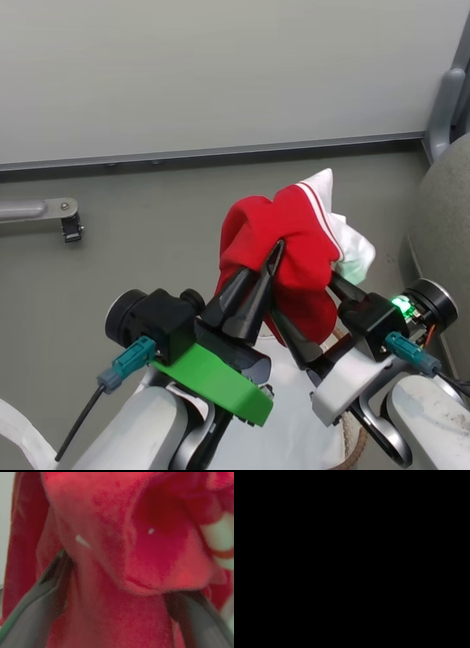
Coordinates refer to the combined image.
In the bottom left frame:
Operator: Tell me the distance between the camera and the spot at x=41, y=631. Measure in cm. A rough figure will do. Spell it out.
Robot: Seven centimetres.
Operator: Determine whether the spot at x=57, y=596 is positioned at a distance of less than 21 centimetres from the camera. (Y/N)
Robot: Y.
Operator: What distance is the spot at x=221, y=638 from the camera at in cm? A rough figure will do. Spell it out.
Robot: Seven centimetres.
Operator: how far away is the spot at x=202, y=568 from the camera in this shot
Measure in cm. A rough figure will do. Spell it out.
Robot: Eight centimetres.
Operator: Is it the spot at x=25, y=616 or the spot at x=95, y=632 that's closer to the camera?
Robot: The spot at x=25, y=616.
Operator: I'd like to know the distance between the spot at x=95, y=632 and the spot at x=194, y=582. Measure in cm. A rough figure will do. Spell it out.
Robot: Five centimetres.
